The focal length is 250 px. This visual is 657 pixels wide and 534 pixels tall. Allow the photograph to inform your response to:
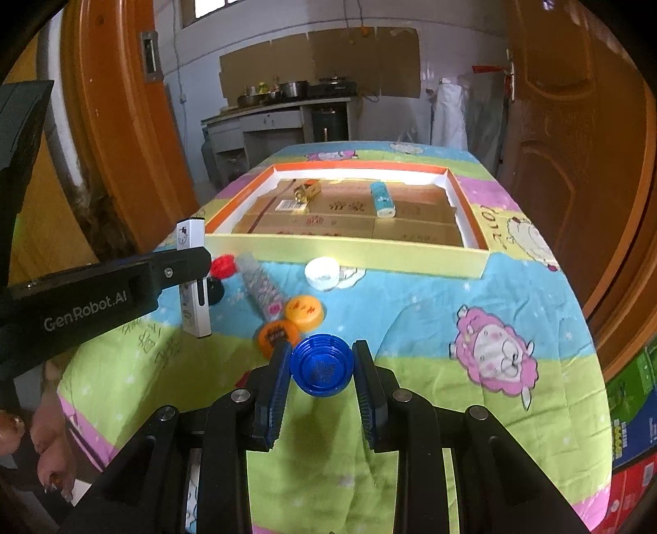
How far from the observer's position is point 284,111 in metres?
1.46

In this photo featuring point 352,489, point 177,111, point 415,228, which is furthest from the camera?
point 177,111

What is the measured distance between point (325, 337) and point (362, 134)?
7.094ft

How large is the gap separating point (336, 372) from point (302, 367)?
0.049ft

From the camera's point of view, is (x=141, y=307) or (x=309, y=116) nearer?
(x=141, y=307)

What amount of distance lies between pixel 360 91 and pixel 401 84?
354 mm

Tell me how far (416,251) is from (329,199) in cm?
17.2

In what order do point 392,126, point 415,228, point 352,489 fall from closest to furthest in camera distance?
1. point 352,489
2. point 415,228
3. point 392,126

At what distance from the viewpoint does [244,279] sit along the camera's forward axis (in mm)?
217

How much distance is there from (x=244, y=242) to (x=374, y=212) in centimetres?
15.7

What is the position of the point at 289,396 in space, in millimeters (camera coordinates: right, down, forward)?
(-22, 74, 151)

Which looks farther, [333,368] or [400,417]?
[333,368]

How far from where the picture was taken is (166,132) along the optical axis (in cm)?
28.2

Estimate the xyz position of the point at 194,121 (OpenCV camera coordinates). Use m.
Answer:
(-1.407, -1.730, 2.077)

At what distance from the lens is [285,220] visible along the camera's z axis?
0.31 m

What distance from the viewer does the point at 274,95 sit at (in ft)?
4.68

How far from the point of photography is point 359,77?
1.56m

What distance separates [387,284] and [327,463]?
5.88 inches

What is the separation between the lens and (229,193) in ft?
1.36

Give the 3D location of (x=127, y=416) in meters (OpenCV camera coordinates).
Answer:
(-0.158, 0.109, 0.135)

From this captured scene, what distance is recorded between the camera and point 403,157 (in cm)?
48.5

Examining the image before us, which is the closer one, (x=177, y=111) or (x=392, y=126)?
(x=392, y=126)

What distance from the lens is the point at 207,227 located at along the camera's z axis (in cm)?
27.3
